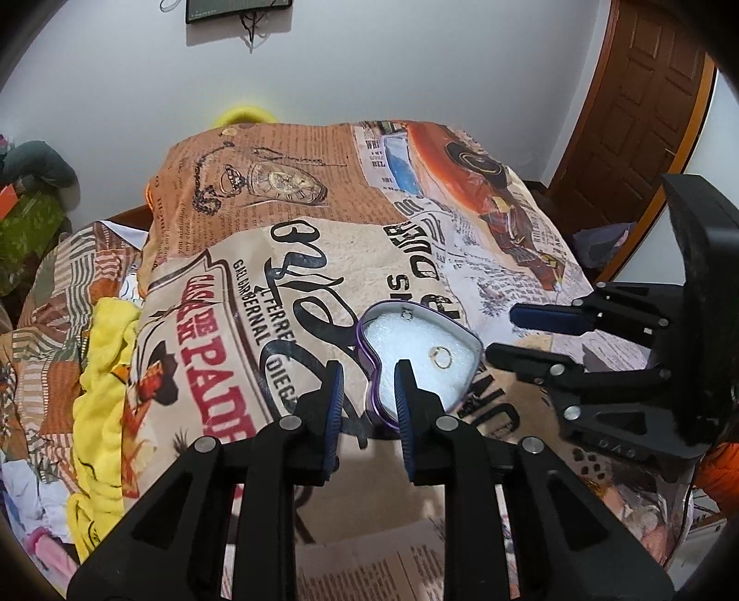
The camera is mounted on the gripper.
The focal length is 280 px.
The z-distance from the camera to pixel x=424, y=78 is 104.5cm.
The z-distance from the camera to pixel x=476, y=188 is 54.0cm.
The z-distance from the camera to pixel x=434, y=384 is 20.3cm.
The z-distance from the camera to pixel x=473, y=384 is 22.5cm.
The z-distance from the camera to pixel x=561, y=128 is 146.8cm.
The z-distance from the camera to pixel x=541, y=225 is 49.9cm.
